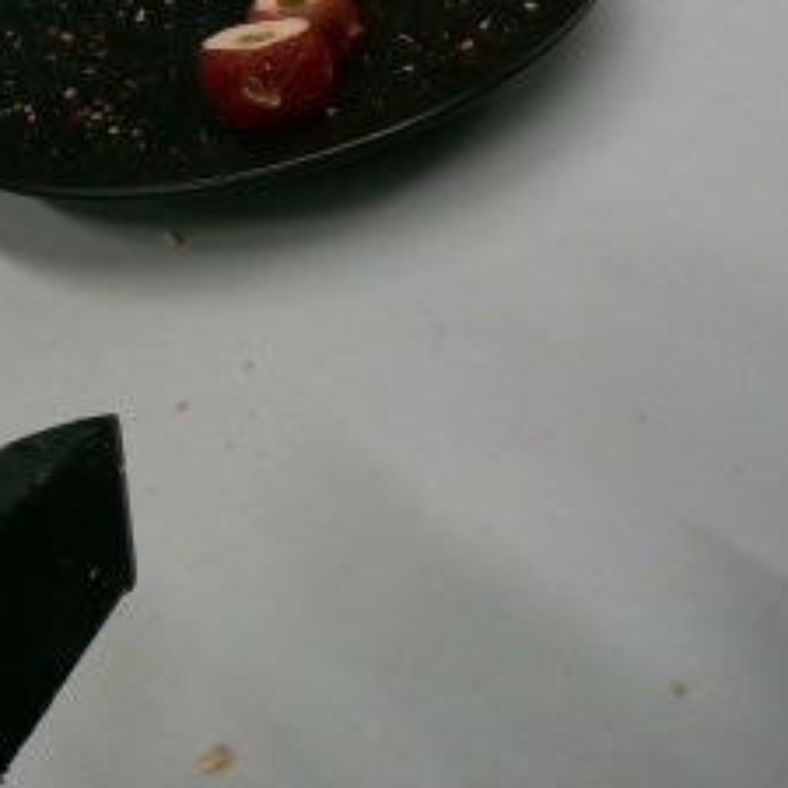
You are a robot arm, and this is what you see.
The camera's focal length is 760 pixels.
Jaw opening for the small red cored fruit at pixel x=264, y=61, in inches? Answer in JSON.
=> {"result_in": 1.2}
